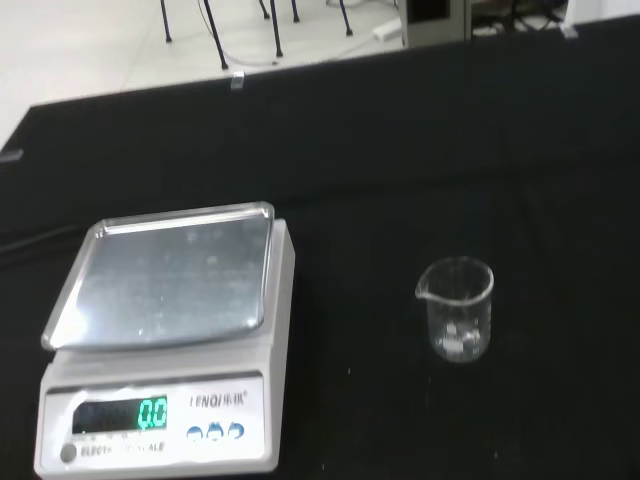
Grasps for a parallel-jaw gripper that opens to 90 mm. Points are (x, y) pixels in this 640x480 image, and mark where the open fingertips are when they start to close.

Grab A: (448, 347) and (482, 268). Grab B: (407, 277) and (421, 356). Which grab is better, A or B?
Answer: A

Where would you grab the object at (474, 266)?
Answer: [[403, 302], [505, 304]]

